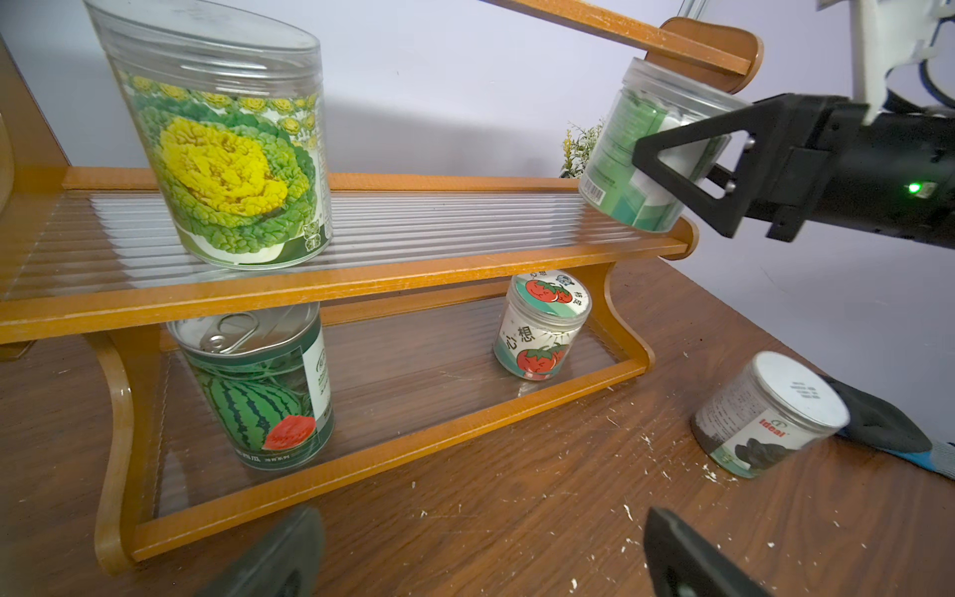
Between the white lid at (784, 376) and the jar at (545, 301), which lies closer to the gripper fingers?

the jar

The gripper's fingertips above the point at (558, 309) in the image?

No.

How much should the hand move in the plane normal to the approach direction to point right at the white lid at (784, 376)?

Right by 292mm, then down by 97mm.

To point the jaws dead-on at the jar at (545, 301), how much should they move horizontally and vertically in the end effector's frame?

Right by 63mm, then down by 37mm.

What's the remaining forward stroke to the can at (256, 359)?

Approximately 91mm.

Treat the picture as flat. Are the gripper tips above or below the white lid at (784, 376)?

Below.

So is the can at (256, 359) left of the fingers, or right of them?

Left.

